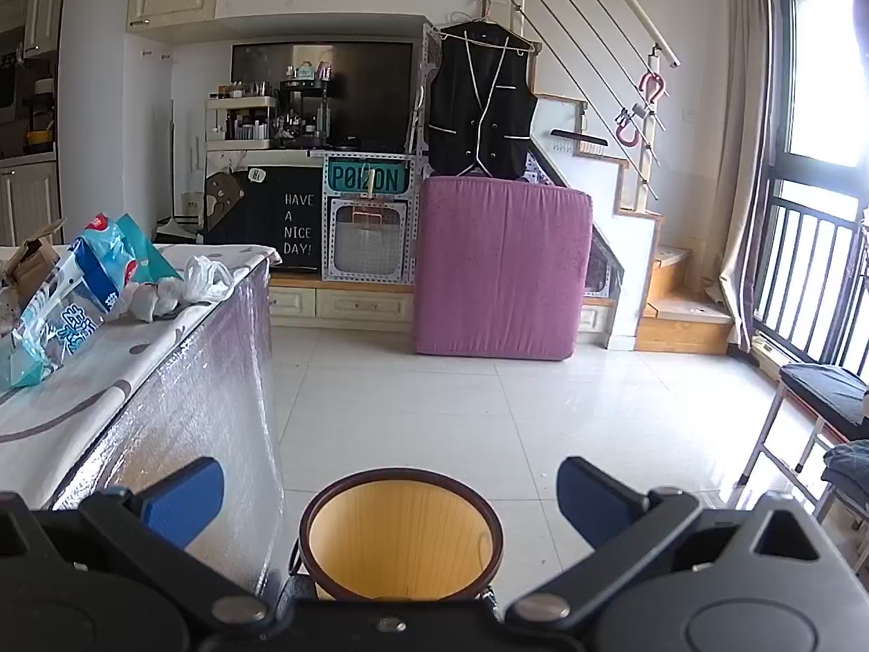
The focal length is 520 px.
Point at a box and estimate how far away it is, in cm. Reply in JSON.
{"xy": [35, 257], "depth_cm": 48.2}
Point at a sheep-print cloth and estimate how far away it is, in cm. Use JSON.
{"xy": [20, 439], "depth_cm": 30.6}
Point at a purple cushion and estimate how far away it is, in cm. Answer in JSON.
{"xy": [504, 251], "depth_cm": 212.2}
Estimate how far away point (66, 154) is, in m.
2.277
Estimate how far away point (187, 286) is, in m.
0.546
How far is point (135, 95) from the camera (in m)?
2.258
